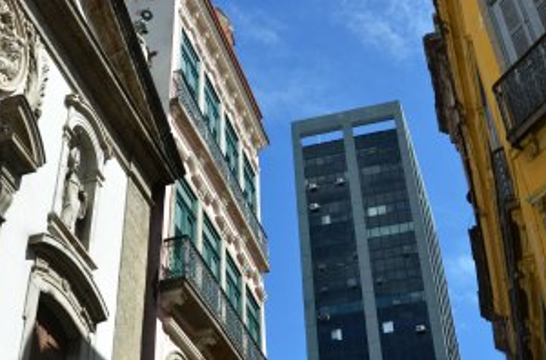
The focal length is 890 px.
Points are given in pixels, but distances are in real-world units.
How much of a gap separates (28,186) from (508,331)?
14.2 metres

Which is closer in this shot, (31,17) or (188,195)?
(31,17)

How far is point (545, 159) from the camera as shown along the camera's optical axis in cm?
1089

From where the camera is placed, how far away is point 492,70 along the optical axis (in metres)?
12.8

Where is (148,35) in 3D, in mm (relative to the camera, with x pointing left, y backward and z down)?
(2827, -20076, -3269)

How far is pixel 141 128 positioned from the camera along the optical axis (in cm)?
1545

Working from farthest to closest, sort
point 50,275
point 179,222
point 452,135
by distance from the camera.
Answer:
point 452,135 > point 179,222 > point 50,275

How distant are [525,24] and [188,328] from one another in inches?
293

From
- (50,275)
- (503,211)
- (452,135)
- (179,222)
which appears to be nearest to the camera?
(50,275)

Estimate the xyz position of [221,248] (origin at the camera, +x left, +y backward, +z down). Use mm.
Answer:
(1144, -19435, 1500)

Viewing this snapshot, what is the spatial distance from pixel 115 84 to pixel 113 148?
107 cm

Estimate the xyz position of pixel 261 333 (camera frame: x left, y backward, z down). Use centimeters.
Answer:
(29, -2140, 372)

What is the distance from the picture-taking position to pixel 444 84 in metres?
20.8

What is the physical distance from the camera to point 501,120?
1211 cm

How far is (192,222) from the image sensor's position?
58.6 ft

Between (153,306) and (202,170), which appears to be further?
(202,170)

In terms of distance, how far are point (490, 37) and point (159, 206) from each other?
666 centimetres

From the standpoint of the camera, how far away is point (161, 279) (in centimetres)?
1501

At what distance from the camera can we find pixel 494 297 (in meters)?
21.3

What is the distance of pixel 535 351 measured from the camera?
15203 millimetres

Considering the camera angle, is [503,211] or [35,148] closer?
[35,148]

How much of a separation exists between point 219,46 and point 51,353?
12.7m

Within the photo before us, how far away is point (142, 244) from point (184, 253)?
1.05m
